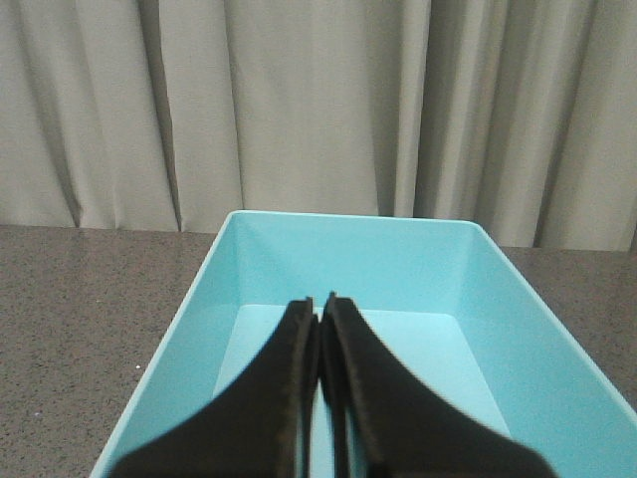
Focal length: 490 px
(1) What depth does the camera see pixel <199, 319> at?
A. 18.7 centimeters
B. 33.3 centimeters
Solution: B. 33.3 centimeters
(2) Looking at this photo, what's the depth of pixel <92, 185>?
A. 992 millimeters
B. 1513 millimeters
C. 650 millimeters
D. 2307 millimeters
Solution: C. 650 millimeters
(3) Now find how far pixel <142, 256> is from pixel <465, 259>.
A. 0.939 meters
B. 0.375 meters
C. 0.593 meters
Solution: B. 0.375 meters
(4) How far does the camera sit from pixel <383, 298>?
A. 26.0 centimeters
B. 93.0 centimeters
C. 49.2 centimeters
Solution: C. 49.2 centimeters
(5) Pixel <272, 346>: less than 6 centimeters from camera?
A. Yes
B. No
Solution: B. No
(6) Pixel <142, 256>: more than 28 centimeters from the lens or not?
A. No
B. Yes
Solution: B. Yes
